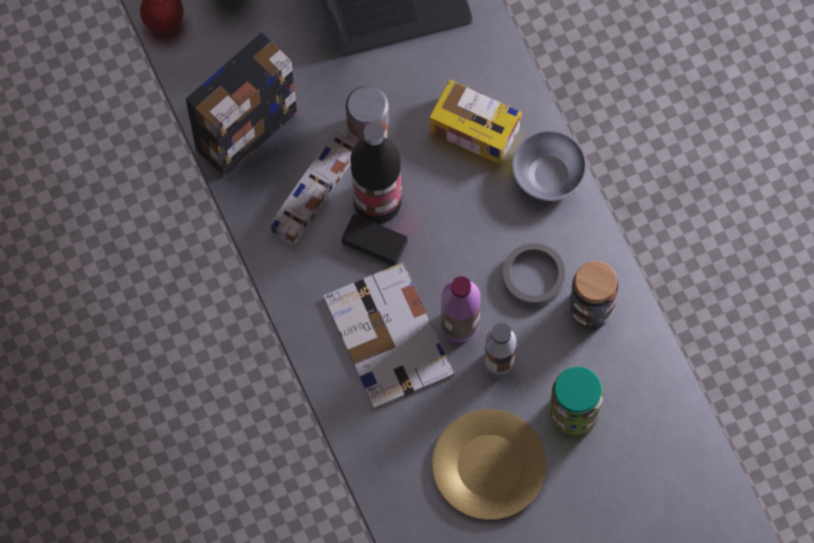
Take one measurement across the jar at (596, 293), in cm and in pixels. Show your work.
Actual span ~ 6.7 cm
Endpoints: (572, 290), (615, 296)
Span in pixels = sqrt((615 - 572)**2 + (296 - 290)**2) = 43 px
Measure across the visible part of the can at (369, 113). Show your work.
Actual span ~ 6.4 cm
Endpoints: (346, 115), (387, 112)
Span in pixels = sqrt((387 - 346)**2 + (115 - 112)**2) = 41 px
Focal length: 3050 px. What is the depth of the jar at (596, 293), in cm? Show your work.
Distance = focal length * actual span / span in pixels = 3050 * 6.7 / 43 = 475.2 cm
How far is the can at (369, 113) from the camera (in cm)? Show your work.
Distance = focal length * actual span / span in pixels = 3050 * 6.4 / 41 = 476.1 cm
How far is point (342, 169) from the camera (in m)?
4.78
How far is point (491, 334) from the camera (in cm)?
457.6
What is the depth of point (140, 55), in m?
5.80
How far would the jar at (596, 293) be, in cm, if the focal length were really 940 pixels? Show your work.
Distance = focal length * actual span / span in pixels = 940 * 6.7 / 43 = 146.5 cm
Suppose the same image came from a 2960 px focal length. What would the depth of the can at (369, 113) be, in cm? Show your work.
Distance = focal length * actual span / span in pixels = 2960 * 6.4 / 41 = 462.0 cm
